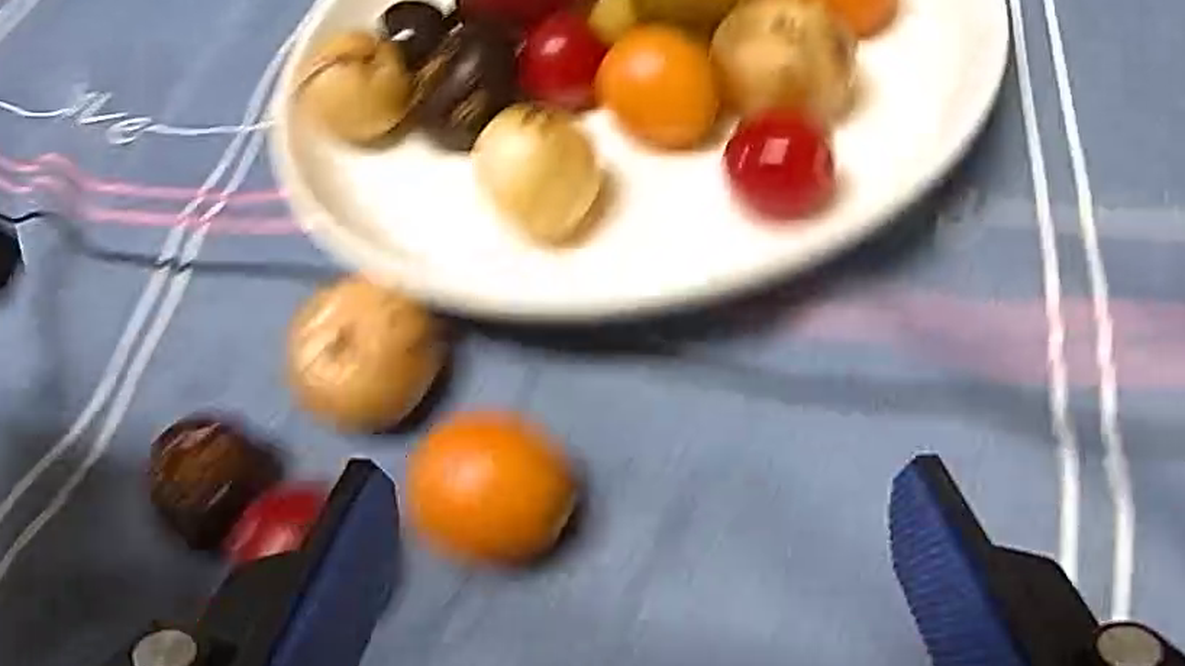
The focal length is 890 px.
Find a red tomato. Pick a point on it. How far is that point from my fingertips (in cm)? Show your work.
Where the fingertips would meet: at (657, 490), depth ≈ 12.9 cm
Red tomato: at (777, 158), depth ≈ 24.4 cm
Forward = object depth − fingertip depth = 24.4 − 12.9 = 11.5 cm
Right of the fingertips ≈ 3.4 cm
Down from the fingertips ≈ -6.1 cm
Total distance = √(forward² + right² + down²) = √(11.5² + 3.4² + (-6.1)²) = 13.5 cm
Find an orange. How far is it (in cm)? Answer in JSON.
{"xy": [487, 485], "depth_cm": 19.6}
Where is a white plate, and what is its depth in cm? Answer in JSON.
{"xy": [407, 217], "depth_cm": 28.4}
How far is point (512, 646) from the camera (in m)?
0.20
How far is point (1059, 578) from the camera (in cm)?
8.5
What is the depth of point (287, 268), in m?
0.29
